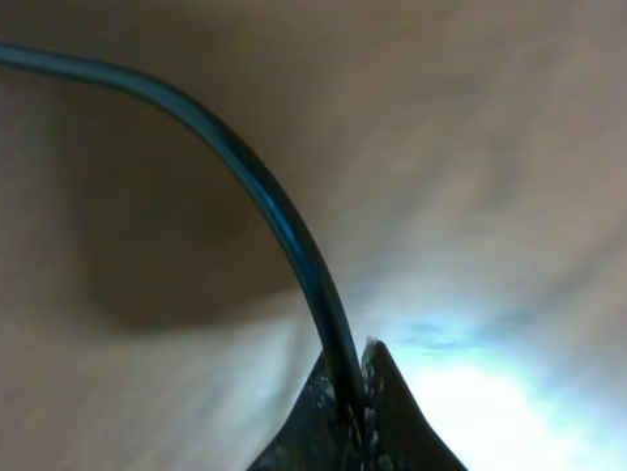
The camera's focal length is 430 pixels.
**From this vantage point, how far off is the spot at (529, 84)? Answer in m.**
0.121 m

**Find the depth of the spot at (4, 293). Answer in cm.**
12.2 cm

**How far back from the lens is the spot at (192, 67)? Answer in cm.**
11.6 cm

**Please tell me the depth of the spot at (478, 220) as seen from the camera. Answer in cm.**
12.5 cm

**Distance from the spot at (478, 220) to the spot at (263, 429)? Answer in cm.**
9.2 cm

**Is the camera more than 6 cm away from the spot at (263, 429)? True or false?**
true

